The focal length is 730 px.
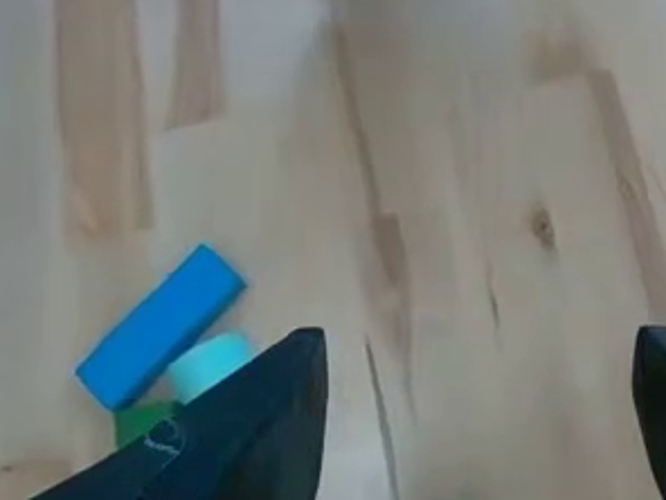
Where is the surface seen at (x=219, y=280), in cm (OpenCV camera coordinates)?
(-4.7, 1.3, 32.1)

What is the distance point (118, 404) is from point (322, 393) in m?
0.23

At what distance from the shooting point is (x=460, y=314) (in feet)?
1.01

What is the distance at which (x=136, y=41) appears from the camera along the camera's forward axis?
378mm

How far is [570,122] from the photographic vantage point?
0.32 m

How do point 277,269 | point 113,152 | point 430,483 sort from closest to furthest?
point 430,483 → point 277,269 → point 113,152

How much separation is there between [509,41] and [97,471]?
31.1 centimetres

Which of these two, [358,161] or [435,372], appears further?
[358,161]

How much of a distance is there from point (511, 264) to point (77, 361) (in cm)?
19.6

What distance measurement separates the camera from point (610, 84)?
12.62 inches

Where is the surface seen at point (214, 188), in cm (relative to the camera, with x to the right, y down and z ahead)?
(-5.3, -2.9, 34.8)

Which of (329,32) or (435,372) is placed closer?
(435,372)

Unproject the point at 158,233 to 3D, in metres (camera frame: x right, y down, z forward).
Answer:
(-0.078, -0.008, 0.348)

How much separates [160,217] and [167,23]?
0.10 metres

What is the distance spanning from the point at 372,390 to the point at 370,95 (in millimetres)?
136

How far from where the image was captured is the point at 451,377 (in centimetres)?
30.3

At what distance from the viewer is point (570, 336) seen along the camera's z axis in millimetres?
297

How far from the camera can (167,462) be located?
6.9cm

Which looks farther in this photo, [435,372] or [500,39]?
[500,39]

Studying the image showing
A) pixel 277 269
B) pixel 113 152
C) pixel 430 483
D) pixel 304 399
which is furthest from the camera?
pixel 113 152

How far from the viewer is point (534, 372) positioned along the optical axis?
0.30 m

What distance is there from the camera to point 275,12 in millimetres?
366

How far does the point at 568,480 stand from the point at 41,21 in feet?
1.11
